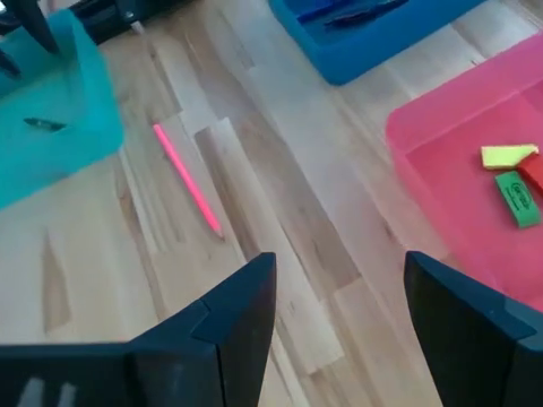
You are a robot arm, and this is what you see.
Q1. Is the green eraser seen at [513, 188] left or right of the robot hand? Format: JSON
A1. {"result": "right"}

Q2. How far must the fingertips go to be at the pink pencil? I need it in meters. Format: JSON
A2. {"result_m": 0.306}

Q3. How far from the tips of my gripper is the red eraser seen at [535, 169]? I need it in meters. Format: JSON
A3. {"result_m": 0.280}

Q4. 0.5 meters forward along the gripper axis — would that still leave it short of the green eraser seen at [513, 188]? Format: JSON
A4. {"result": false}

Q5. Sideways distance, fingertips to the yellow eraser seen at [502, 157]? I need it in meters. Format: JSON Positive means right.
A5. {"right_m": 0.163}

